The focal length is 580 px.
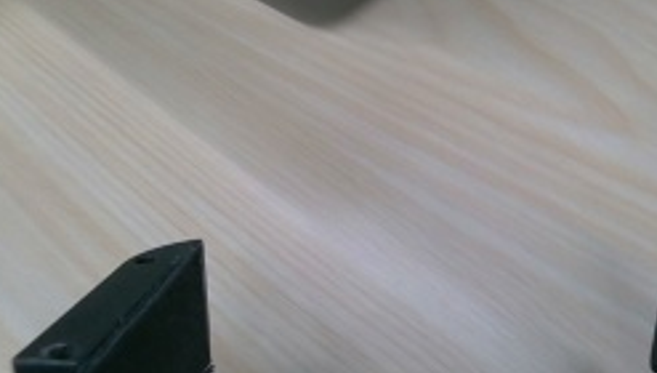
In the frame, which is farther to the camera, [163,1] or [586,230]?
[163,1]

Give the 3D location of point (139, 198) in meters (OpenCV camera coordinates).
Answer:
(-0.045, 0.003, 0.144)

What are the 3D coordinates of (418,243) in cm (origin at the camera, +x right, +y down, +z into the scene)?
(2.0, 1.3, 12.9)

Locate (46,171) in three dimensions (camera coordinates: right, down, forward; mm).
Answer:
(-71, -3, 152)

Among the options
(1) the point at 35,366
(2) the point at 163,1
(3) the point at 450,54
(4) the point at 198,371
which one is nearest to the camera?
(1) the point at 35,366

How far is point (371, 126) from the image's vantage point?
150mm

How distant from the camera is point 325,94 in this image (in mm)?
158

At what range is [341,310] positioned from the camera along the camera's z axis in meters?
0.121

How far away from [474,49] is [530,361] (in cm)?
9.0

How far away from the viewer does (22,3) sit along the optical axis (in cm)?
19.3

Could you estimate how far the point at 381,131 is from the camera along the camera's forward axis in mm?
149

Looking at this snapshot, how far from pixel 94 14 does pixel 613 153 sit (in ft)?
0.511

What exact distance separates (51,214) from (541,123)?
0.123 meters

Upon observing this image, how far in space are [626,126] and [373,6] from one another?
8.1cm

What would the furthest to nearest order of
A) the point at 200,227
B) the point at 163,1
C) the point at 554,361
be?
1. the point at 163,1
2. the point at 200,227
3. the point at 554,361

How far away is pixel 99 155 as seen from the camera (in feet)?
0.503

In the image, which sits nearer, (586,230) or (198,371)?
(198,371)

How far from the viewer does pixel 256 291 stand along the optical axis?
0.126 m

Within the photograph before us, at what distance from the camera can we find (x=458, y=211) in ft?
0.435

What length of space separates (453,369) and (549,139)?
0.065 m

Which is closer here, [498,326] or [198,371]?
[198,371]

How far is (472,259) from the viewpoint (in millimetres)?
125
